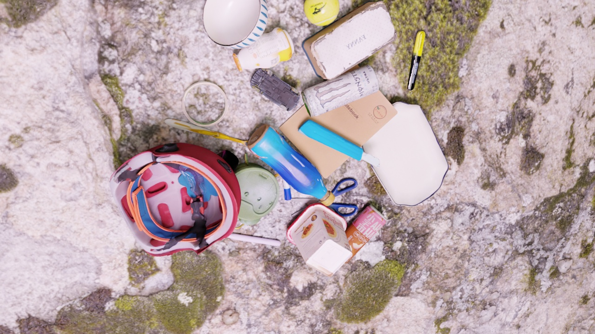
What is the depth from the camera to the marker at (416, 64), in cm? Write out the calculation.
Opposite edges: (421, 30), (410, 90)
Real span parallel to the image plane ≈ 13.0 cm
Span in pixels = √((421 − 410)² + (90 − 30)²) = 61 px
Focal length ≈ 430 px
Distance from the camera = focal length × real span ÷ span in pixels = 430 × 13.0 ÷ 61 = 91.6 cm
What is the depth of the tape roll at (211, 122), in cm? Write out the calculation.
Opposite edges: (181, 103), (228, 103)
Real span parallel to the image plane ≈ 9.0 cm
Span in pixels = 228 − 181 = 47 px
Distance from the camera = focal length × real span ÷ span in pixels = 430 × 9.0 ÷ 47 = 82.3 cm
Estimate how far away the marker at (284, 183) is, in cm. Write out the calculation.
Opposite edges: (280, 134), (288, 200)
Real span parallel to the image plane ≈ 14.1 cm
Span in pixels = √((288 − 280)² + (200 − 134)²) = 66 px
Distance from the camera = focal length × real span ÷ span in pixels = 430 × 14.1 ÷ 66 = 91.9 cm
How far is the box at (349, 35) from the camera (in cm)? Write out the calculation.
Opposite edges: (310, 62), (389, 13)
Real span parallel to the image plane ≈ 18.1 cm
Span in pixels = √((389 − 310)² + (62 − 13)²) = 93 px
Distance from the camera = focal length × real span ÷ span in pixels = 430 × 18.1 ÷ 93 = 83.7 cm
